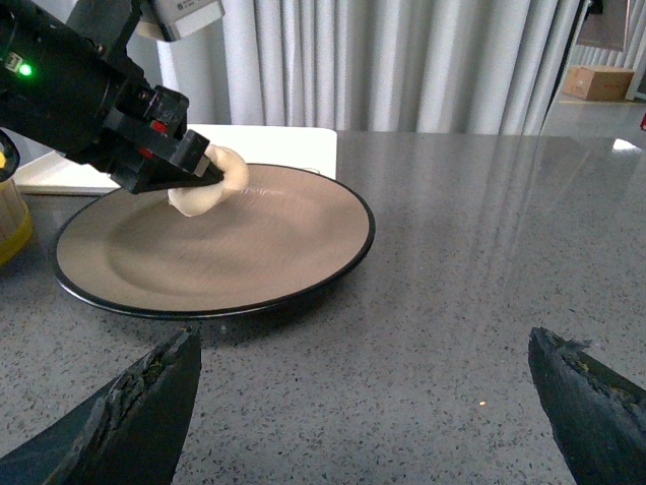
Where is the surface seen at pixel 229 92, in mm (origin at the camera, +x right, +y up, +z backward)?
(-163, 261, -704)

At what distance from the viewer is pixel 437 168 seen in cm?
56.0

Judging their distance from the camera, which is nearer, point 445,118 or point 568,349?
point 568,349

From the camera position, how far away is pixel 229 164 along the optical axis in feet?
1.029

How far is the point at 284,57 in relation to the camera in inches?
25.90

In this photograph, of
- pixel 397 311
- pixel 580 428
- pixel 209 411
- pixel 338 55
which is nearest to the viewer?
pixel 580 428

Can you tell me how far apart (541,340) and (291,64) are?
2.140ft

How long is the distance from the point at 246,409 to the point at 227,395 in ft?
0.050

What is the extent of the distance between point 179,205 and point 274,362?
0.149 m

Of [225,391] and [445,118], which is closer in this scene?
[225,391]

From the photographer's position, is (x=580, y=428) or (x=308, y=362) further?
(x=308, y=362)

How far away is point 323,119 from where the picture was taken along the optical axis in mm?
716

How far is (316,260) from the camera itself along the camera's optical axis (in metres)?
0.273

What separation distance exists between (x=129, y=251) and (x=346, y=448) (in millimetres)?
206

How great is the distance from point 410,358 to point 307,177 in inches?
7.74

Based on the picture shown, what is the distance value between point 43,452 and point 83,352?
0.712 feet

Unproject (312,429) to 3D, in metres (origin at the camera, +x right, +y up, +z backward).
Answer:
(-0.005, -0.095, -0.203)

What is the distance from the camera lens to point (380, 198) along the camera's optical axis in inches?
18.17

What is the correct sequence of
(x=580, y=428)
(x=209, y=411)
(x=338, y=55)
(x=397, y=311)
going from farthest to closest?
(x=338, y=55) → (x=397, y=311) → (x=209, y=411) → (x=580, y=428)

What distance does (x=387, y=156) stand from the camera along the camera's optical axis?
60.0 centimetres

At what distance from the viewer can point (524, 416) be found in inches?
8.34

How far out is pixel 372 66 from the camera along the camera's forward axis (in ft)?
2.265

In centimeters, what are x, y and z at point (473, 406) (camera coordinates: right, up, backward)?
(8.2, -8.9, -21.7)
